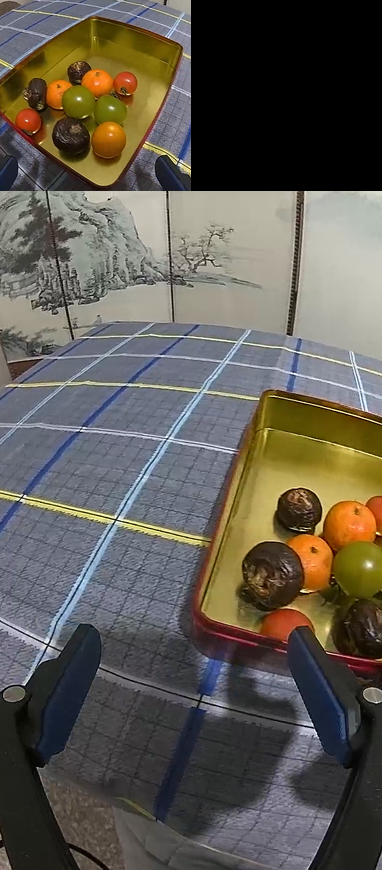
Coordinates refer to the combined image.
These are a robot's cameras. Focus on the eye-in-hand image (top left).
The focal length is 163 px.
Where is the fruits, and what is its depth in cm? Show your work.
Location: (78, 102)
Endpoints: (71, 86), (86, 117)
Span in pixels = sqrt((86 - 71)**2 + (117 - 86)**2) = 34 px
Real span ~ 3.6 cm
Distance = focal length * real span / span in pixels = 163 * 3.6 / 34 = 17.3 cm
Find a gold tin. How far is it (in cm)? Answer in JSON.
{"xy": [140, 46], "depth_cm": 26.0}
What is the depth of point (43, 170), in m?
0.16
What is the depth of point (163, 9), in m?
0.42
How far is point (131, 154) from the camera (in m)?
0.17
